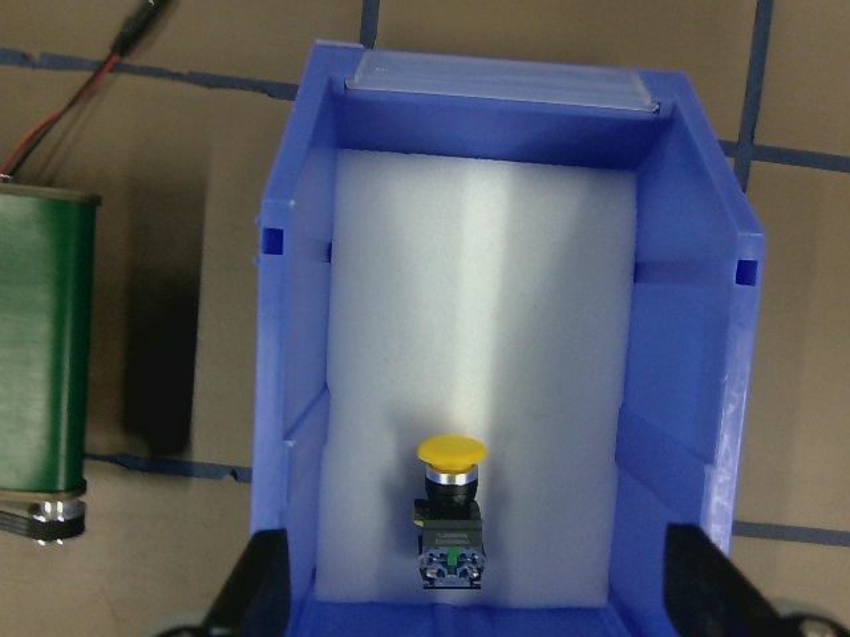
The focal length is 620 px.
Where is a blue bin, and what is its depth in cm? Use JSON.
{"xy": [367, 100], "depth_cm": 31.3}
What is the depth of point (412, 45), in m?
0.38
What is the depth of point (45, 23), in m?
0.37
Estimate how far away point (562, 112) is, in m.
0.31
